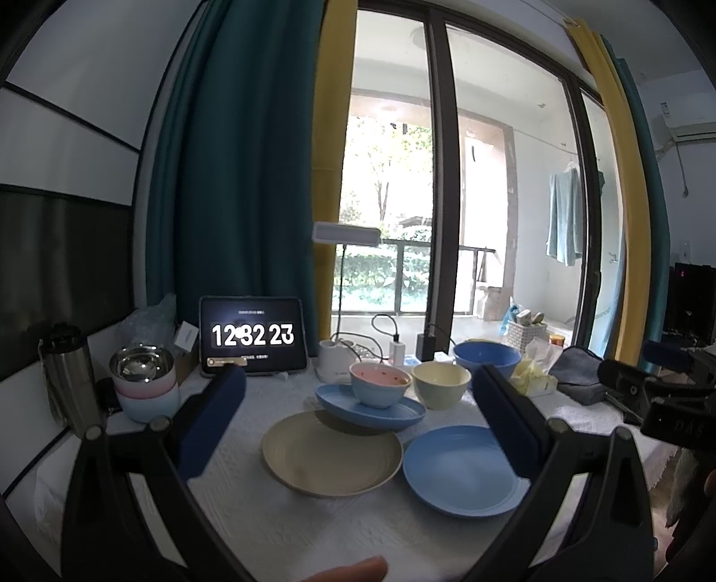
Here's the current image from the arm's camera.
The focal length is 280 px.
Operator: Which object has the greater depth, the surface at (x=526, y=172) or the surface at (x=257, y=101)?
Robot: surface at (x=526, y=172)
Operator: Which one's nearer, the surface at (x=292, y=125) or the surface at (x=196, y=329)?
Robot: surface at (x=196, y=329)
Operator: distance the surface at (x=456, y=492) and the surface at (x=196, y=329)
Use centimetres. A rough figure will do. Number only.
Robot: 52
